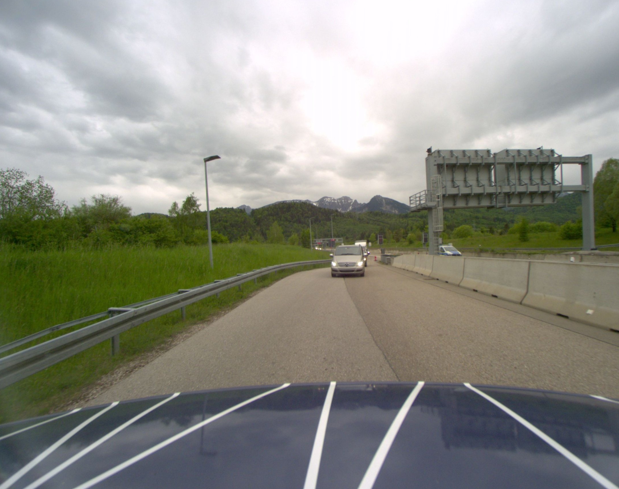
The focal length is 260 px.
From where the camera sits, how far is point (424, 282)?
39.8ft

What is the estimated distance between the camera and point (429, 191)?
20.5 metres

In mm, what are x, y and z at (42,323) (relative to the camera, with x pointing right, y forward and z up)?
(-4888, 5289, -1466)

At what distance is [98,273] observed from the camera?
25.7ft

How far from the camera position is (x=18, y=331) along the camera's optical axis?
4.81 metres

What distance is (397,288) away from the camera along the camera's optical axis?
10.4 meters

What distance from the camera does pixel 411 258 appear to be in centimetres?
1747

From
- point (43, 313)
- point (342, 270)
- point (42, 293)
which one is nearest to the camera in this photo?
point (43, 313)

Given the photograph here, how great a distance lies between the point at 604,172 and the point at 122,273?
68.1 meters

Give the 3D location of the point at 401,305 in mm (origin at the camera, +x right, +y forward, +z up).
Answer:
(2688, 7294, -1764)

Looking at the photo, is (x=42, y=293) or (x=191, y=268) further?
(x=191, y=268)

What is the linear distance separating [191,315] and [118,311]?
148 centimetres

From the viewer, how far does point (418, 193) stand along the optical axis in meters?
20.4

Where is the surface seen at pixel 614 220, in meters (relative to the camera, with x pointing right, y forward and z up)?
(52.46, 39.99, 4.05)

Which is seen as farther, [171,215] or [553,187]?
[171,215]

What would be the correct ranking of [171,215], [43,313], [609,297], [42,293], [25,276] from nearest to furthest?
[609,297]
[43,313]
[42,293]
[25,276]
[171,215]

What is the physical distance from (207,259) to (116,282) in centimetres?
832

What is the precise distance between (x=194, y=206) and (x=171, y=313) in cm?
5102

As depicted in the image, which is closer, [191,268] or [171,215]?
[191,268]

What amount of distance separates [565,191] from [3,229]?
115 ft

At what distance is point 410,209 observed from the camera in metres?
22.0

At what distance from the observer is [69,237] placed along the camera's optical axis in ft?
47.2

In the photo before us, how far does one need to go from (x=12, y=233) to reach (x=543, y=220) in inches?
3616
